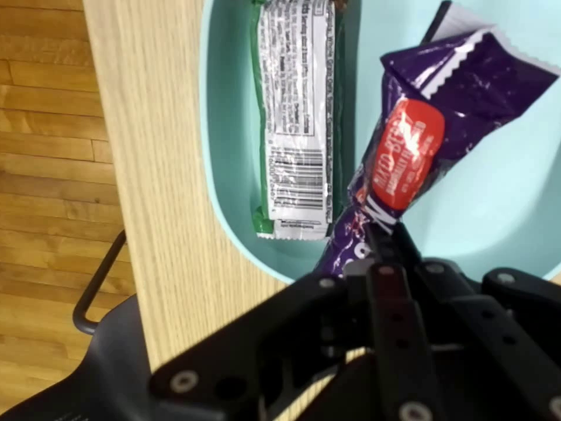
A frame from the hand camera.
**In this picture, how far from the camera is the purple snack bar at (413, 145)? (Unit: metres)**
0.131 m.

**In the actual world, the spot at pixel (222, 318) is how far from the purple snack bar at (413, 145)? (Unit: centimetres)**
20.3 cm.

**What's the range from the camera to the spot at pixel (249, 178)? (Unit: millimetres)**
235 mm.

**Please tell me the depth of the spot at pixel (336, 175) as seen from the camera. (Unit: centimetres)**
20.1 cm.

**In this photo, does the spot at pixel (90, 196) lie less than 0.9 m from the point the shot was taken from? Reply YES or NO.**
NO.

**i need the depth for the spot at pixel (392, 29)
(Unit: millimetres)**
193 mm.

